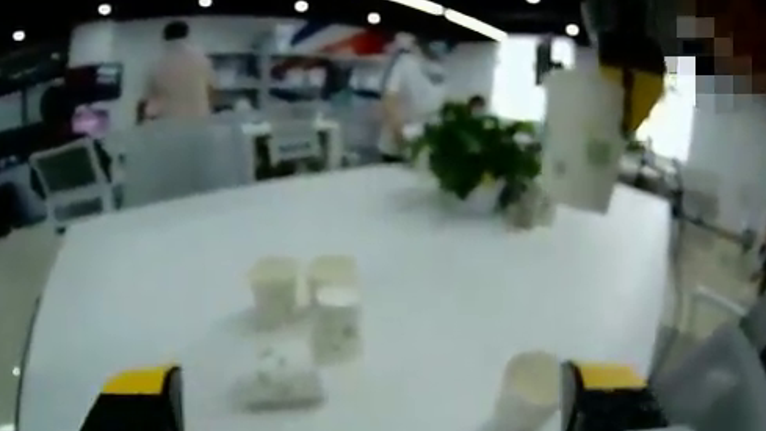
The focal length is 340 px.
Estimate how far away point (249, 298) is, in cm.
50.3
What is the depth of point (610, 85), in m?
0.149
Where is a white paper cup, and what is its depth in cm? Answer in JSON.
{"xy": [337, 303], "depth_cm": 37.0}
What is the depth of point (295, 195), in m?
1.018
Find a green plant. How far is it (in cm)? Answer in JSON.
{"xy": [473, 149], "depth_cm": 74.9}
